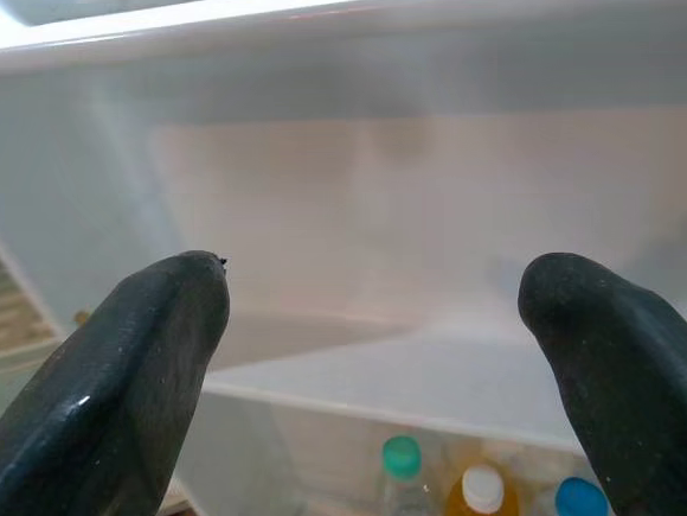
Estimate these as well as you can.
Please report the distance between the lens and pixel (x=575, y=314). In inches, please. Roughly 3in
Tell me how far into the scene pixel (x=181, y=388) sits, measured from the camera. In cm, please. Roughly 8cm
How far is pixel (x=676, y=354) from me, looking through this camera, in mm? Roughly 63mm
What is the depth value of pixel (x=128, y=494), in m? Roughly 0.06m
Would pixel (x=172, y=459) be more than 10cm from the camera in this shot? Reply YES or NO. NO
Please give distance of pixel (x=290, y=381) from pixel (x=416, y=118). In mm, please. Roughly 178mm
